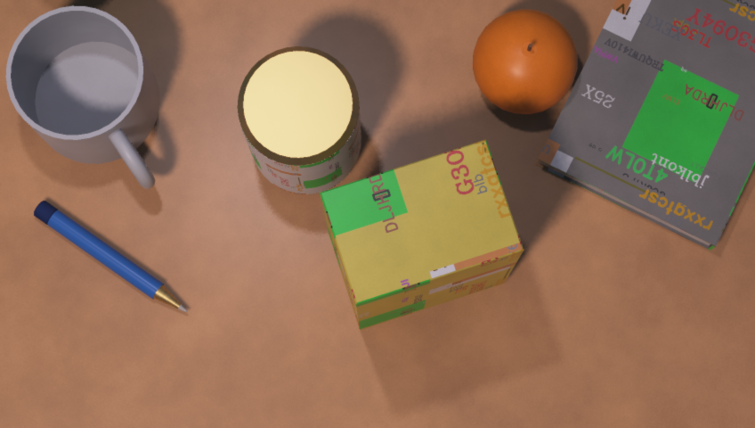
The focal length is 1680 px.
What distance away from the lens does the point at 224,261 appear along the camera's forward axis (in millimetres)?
1112

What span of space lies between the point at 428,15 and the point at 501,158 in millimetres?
110

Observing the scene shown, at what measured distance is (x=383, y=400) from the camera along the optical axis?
1097mm

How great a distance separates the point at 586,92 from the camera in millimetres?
1110

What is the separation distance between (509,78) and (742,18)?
0.170m

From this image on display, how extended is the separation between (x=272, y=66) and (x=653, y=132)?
262mm

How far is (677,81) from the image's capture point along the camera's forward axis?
1.111 m

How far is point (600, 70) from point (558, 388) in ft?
0.692

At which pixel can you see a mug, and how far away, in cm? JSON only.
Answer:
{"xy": [85, 87], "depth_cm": 112.7}

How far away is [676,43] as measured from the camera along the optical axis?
111.5 centimetres

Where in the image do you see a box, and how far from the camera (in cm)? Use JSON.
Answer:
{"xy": [422, 234], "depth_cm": 95.4}

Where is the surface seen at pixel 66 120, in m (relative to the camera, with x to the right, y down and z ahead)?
(-0.208, -0.062, 1.124)

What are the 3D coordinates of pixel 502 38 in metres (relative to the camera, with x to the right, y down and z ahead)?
(0.080, -0.112, 1.075)

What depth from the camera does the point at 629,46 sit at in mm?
1115

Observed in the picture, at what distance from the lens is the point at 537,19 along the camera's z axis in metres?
1.080

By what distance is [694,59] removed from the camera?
1.113 meters

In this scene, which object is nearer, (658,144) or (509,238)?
(509,238)

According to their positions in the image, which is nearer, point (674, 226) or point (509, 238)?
point (509, 238)
